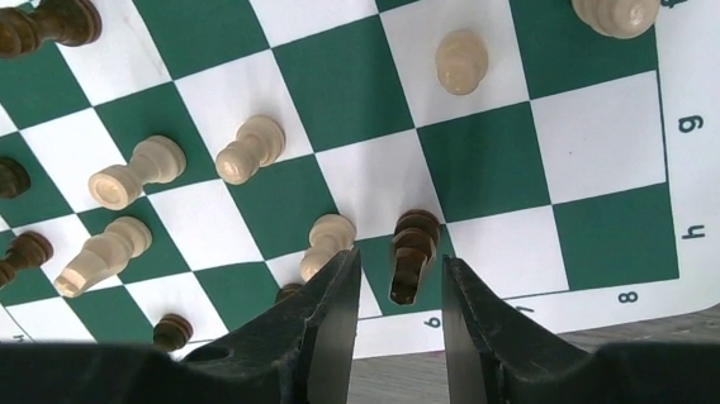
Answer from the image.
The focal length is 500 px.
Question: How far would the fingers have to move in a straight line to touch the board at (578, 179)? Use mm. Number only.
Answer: 66

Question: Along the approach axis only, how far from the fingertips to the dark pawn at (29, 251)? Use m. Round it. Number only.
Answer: 0.03

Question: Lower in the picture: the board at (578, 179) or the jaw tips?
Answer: the jaw tips

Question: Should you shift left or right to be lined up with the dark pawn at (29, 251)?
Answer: left

